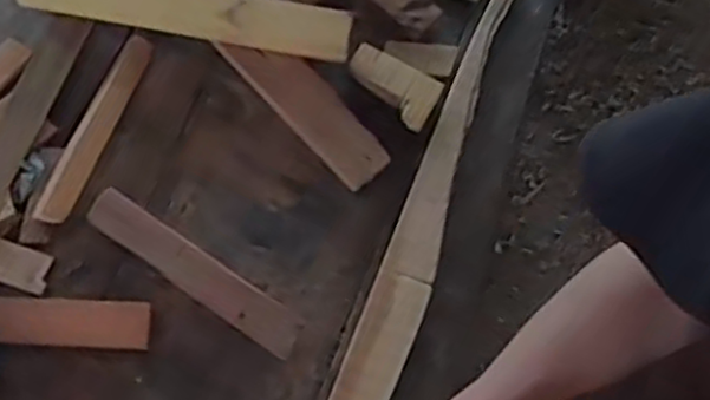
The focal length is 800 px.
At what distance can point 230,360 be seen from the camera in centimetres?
92.6

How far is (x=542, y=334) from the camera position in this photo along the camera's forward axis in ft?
1.950

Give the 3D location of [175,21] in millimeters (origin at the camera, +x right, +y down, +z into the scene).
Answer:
(-243, -242, 1079)

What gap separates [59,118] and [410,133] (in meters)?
0.458

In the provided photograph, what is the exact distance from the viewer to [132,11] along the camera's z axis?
3.542 feet

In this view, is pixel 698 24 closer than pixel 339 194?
No

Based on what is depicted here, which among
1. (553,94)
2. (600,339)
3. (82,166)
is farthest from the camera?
(553,94)

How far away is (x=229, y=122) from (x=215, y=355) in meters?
0.313

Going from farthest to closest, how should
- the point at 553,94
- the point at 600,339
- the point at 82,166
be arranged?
the point at 553,94 > the point at 82,166 > the point at 600,339

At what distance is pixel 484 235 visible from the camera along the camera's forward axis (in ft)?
5.576

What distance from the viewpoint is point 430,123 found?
1.045 meters

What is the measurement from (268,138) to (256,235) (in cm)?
13.8

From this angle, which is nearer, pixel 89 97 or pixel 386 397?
pixel 386 397

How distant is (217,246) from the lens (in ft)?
3.206

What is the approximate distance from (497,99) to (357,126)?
20.3 cm

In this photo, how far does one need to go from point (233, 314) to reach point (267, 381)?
8.7 centimetres

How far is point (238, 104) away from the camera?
1062 millimetres

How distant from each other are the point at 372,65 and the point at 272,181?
0.205m

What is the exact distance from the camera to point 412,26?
1120 millimetres

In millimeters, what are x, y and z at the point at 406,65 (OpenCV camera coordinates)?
(69, -179, 1063)

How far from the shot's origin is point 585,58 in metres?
1.881

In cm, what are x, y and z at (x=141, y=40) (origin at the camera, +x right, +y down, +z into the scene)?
(-28.5, -21.3, 106.1)

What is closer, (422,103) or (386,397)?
(386,397)
